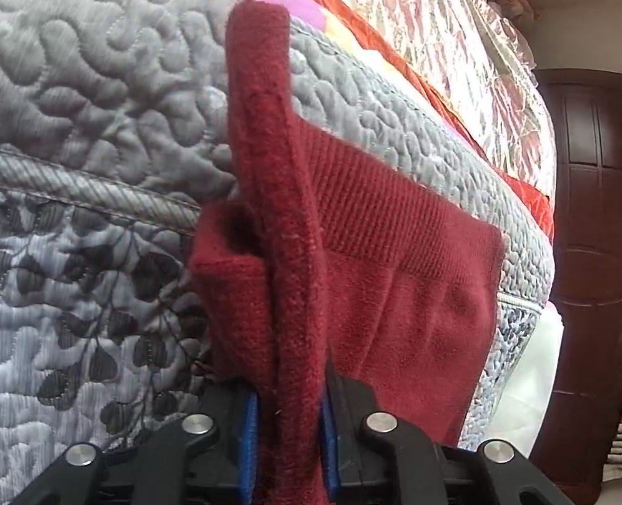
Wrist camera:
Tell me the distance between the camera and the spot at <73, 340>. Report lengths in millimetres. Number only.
163
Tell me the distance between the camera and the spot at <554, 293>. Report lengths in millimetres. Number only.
1208
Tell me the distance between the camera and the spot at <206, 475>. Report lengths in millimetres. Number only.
66
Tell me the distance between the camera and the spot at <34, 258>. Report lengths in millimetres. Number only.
144
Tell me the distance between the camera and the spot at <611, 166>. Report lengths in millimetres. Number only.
1150
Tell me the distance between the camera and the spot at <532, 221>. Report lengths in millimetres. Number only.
540
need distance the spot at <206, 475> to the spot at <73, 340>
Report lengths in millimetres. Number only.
138
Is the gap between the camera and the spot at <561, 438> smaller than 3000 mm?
yes
